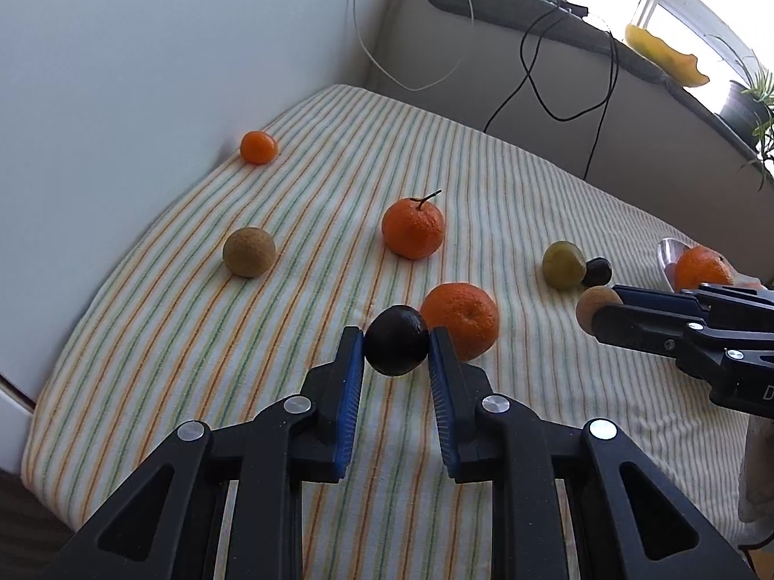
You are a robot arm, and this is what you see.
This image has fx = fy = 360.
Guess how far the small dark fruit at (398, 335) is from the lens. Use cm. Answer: 11.5 centimeters
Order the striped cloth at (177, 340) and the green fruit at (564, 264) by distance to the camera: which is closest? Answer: the striped cloth
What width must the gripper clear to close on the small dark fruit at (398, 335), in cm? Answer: 2.4 centimeters
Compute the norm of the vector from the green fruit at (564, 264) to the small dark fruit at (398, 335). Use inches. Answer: 6.4 inches
